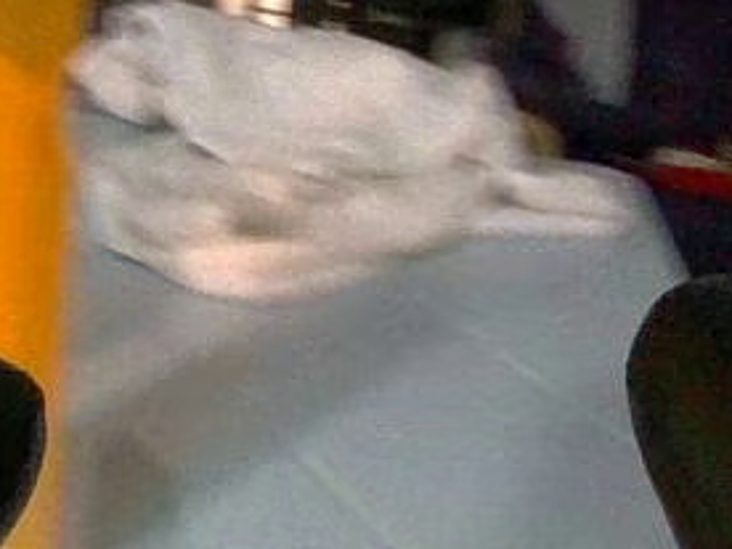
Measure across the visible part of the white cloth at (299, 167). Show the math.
Actual span ≈ 26.0 cm
Opposite edges: (110, 132), (616, 228)
Span in pixels = √((616 − 110)² + (228 − 132)²) = 515 px
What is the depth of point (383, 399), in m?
0.34
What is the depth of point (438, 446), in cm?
31.1
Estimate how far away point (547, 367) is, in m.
0.37
